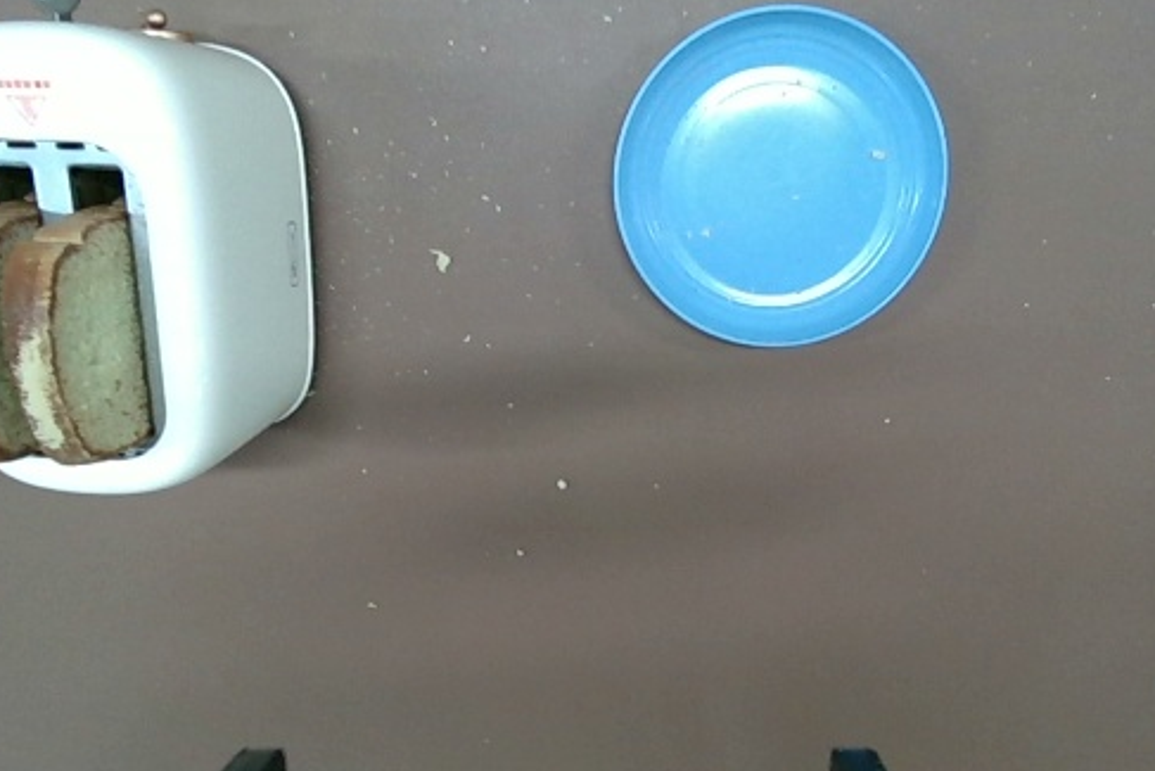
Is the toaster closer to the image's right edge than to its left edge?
no

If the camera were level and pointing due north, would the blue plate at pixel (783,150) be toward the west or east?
east

